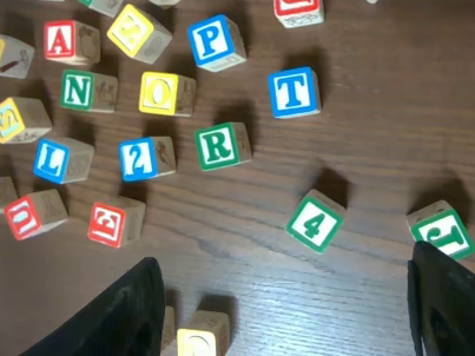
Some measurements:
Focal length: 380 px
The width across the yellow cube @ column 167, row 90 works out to 4 centimetres.
